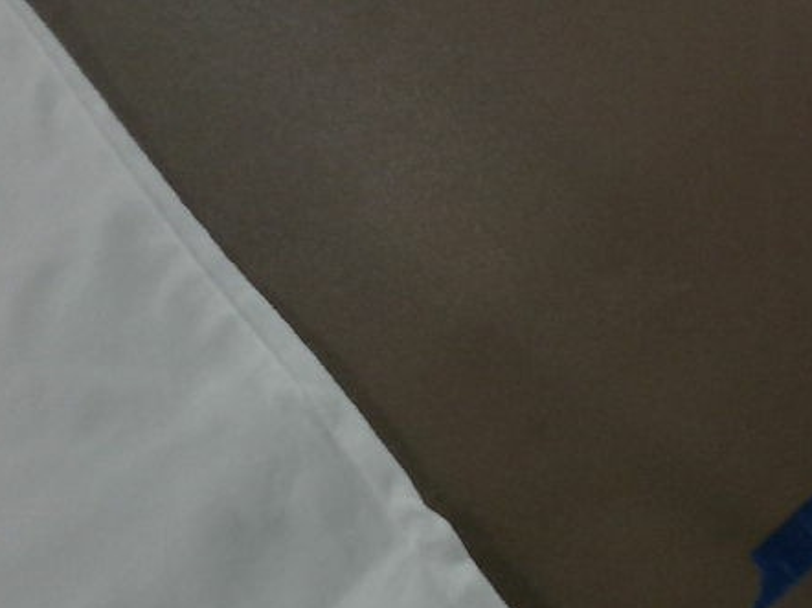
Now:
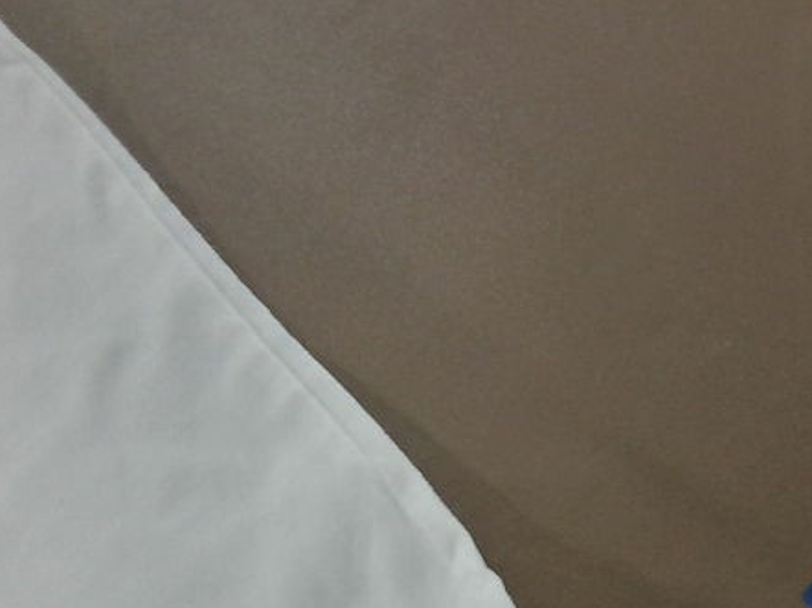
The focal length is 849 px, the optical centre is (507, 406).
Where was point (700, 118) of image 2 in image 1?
[673, 57]
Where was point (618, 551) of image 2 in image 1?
[557, 498]
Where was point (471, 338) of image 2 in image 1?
[418, 271]
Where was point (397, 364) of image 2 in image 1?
[339, 294]
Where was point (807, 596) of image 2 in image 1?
[757, 555]
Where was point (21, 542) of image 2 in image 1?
out of view
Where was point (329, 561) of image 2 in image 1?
[248, 494]
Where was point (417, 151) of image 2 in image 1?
[377, 80]
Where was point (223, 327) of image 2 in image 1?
[159, 249]
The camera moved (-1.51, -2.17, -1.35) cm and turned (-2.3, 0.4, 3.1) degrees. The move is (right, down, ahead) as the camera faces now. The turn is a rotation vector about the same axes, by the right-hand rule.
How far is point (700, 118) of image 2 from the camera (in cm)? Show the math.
In image 1: (673, 57)
Lens distortion: small
Without the rotation = (673, 57) rotated by (2.3, -0.4, -3.1) degrees = (649, 8)
Shift in y = 8 - 118 = -110 px
Pixels from centre = 8 - 406 = -398 px
Depth = (focal length × move down - pixels from centre × move ahead) / shift = (849 × (-2.17) - (-398) × (-1.35)) / (-110) = (-1842.33 - 537.3) / (-110) = -2379.63 / (-110) = 21.6 cm
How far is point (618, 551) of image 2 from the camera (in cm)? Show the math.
In image 1: (557, 498)
Lens distortion: small
Without the rotation = (557, 498) rotated by (2.3, -0.4, -3.1) degrees = (555, 461)
Shift in y = 461 - 551 = -90 px
Pixels from centre = 461 - 406 = 55 px
Depth = (focal length × move down - pixels from centre × move ahead) / shift = (849 × (-2.17) - 55 × (-1.35)) / (-90) = (-1842.33 - (-74.25)) / (-90) = -1768.08 / (-90) = 19.6 cm
